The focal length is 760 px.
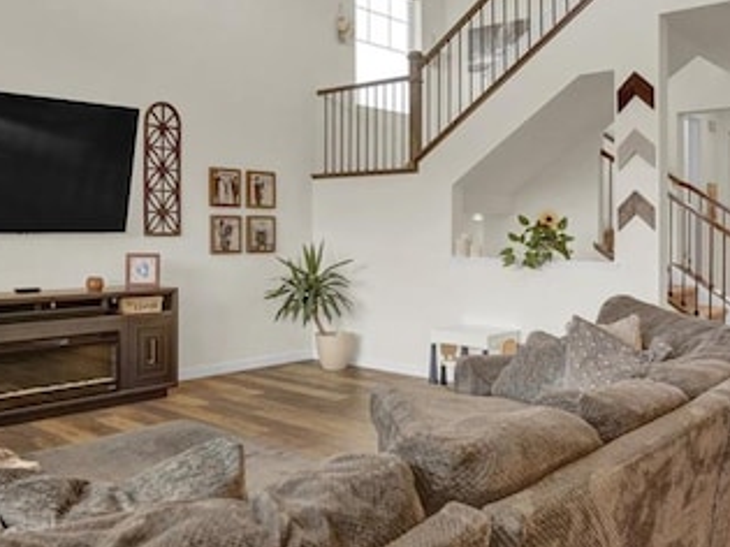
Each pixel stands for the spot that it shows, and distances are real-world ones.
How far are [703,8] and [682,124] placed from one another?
12.6 feet

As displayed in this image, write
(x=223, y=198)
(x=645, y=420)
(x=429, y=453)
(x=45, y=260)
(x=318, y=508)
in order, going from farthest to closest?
(x=223, y=198), (x=45, y=260), (x=645, y=420), (x=429, y=453), (x=318, y=508)

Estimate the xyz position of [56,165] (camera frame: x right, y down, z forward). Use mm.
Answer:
(-2175, -758, 5107)

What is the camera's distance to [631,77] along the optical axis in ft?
18.0

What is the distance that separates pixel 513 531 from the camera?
142 centimetres

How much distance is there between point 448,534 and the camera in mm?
1293

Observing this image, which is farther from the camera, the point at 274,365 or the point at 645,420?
the point at 274,365

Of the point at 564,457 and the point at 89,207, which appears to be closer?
the point at 564,457

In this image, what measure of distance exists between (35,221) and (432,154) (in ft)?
10.5

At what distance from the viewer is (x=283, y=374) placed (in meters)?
6.45

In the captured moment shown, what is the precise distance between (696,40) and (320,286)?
357 centimetres

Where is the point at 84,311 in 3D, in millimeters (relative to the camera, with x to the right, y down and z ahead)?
(-1923, 262, 5037)

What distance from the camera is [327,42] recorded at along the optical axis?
24.0ft

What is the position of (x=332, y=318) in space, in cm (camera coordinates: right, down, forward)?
(-32, 40, 696)

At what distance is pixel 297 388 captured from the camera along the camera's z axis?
5.94 m

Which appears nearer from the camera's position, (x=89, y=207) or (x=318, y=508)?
(x=318, y=508)

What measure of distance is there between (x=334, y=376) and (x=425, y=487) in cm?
500

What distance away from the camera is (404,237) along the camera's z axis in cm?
663

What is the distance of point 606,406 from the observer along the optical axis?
1.99 m

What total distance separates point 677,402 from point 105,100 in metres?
4.55

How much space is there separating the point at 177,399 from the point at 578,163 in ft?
16.3

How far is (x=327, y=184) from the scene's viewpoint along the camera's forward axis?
7093mm

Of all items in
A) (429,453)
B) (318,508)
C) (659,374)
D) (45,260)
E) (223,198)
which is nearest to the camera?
(318,508)
